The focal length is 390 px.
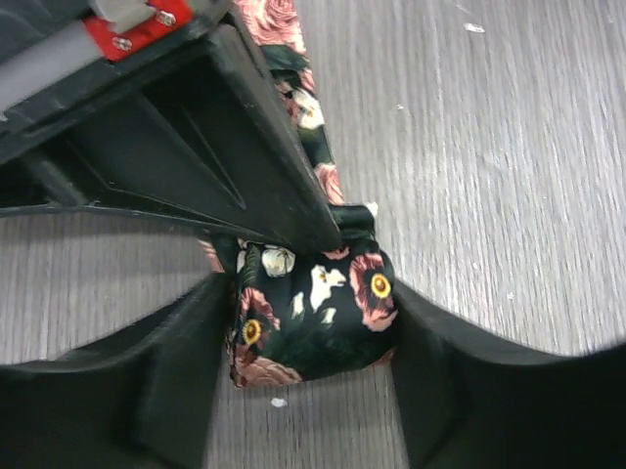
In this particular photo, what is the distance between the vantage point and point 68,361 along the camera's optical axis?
66mm

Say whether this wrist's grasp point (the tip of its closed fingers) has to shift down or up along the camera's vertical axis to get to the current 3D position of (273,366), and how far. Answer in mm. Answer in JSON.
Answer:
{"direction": "down", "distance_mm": 23}

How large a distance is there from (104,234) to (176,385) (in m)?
0.094

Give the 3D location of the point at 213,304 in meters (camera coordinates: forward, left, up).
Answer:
(0.123, 0.032, -0.022)

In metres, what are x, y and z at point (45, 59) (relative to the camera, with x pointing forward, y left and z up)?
(0.077, 0.055, 0.036)

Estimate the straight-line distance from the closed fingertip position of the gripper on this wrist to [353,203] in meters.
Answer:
0.040

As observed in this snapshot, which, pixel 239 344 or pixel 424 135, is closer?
pixel 239 344

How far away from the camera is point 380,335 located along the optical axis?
122mm

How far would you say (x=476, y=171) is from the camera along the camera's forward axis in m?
0.165

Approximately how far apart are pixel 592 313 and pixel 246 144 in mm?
154

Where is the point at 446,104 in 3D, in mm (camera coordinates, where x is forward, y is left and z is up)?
(169, -59, 59)

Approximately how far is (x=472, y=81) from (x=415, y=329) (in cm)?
12.6

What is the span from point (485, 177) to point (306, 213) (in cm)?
8.9

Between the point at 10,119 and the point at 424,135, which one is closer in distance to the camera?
the point at 10,119

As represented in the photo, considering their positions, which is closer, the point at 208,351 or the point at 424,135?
the point at 208,351

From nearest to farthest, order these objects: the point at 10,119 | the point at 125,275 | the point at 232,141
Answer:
the point at 10,119 < the point at 232,141 < the point at 125,275

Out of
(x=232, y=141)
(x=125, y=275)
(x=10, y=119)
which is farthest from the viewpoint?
(x=125, y=275)

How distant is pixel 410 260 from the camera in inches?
6.23

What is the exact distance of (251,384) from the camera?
122mm

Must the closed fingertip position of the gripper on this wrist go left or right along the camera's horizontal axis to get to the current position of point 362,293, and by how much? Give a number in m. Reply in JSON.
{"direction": "right", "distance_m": 0.019}

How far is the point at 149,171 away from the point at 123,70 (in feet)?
0.116

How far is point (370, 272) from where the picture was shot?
127 millimetres

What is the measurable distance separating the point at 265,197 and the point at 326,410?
0.087 meters

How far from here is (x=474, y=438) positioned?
0.068 meters

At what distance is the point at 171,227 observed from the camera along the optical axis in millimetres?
158

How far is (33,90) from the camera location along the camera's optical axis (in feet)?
0.266

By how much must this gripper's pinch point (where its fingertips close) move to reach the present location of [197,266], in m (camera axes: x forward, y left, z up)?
(0.007, 0.044, 0.006)
